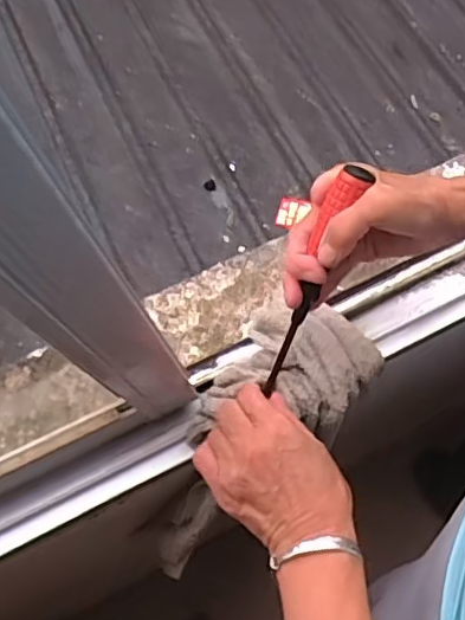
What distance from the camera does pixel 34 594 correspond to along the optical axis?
1.432 meters

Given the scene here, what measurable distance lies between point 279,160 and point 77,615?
1353mm

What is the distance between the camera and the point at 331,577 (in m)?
0.402

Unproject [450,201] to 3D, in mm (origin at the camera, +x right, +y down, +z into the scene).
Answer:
(144, -72, 422)

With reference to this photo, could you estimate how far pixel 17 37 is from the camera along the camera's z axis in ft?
7.694

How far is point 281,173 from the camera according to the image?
2.062 meters

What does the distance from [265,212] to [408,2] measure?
998 mm

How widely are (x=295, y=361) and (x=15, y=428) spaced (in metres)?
0.228

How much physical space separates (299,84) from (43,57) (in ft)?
2.945

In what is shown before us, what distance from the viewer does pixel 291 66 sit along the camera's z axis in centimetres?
218.5

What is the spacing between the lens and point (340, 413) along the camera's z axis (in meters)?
0.508

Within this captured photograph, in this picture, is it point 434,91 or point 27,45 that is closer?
point 434,91

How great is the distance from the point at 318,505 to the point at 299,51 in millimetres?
2031

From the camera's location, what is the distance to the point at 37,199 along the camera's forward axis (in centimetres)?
208.6

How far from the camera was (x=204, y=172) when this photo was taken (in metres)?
2.090

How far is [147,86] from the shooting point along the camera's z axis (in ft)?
7.242

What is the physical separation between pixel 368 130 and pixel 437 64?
389 millimetres

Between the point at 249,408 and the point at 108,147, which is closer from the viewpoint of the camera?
the point at 249,408

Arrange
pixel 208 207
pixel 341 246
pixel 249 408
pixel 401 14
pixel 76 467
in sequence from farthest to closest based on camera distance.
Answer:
pixel 401 14 → pixel 208 207 → pixel 76 467 → pixel 249 408 → pixel 341 246

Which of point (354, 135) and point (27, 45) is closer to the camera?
point (354, 135)

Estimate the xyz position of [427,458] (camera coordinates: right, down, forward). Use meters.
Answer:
(0.409, 0.310, 1.366)

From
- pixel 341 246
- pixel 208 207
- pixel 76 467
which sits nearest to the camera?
pixel 341 246

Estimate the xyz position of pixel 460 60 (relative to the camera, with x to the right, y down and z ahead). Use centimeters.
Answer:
(79.2, -86.7, 219.2)
